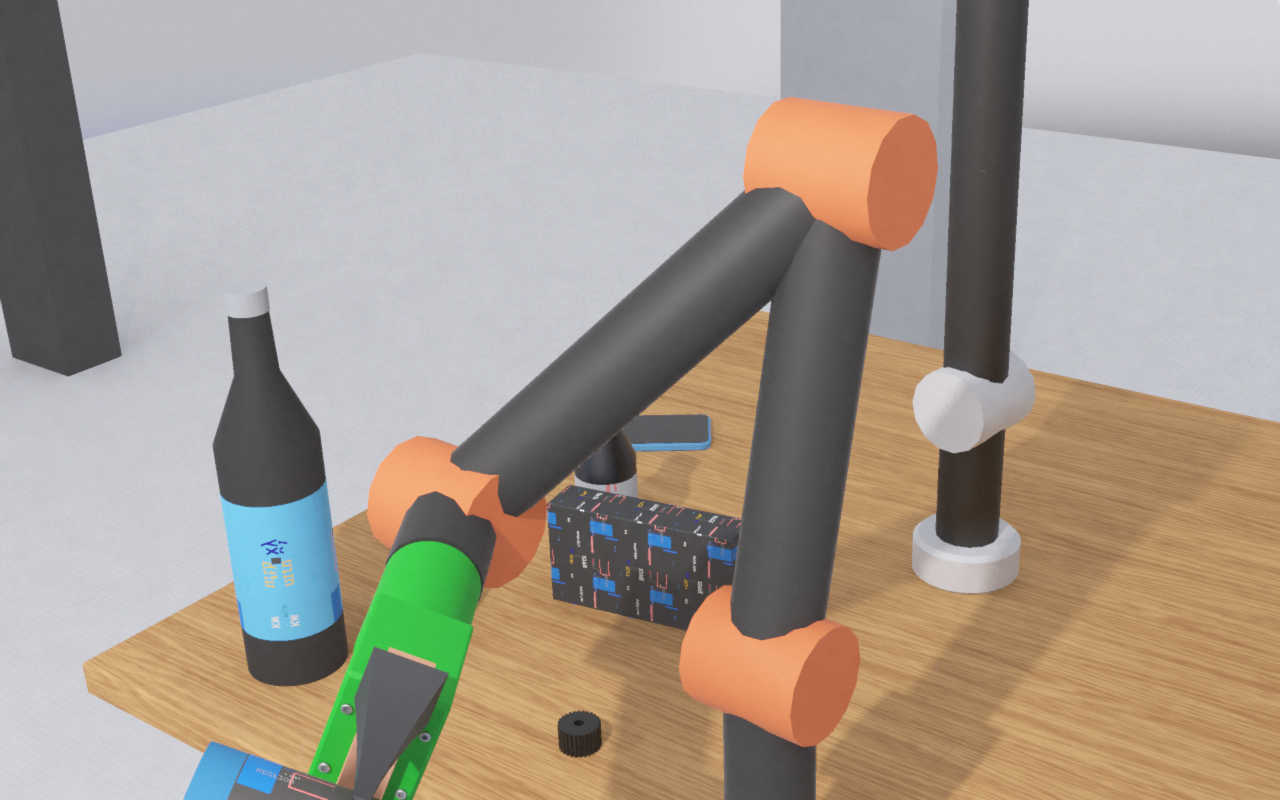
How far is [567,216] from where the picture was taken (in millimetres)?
4867

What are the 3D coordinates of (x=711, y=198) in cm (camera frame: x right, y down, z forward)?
(22.9, -64.7, 499.4)

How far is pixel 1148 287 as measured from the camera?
13.446 feet

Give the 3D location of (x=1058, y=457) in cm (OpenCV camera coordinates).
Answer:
(39.4, 5.4, 146.4)

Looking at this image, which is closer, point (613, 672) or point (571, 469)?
point (571, 469)

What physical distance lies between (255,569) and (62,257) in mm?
2841

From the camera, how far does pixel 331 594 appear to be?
3.783 ft

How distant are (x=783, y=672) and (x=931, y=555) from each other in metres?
0.477

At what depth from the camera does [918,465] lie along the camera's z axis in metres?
1.458

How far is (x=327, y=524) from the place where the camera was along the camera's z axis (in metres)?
1.138

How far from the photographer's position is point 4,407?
11.897ft

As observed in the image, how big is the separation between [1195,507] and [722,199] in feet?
12.126

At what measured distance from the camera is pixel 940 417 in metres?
1.201

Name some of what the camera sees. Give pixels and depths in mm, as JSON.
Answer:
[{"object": "bottle", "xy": [276, 508], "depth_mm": 1099}, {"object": "box", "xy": [638, 555], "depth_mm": 1201}]

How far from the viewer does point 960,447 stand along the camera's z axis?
1.196m

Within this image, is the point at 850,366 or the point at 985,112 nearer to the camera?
the point at 850,366

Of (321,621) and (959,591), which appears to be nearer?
(321,621)

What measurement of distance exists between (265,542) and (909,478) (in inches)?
24.03
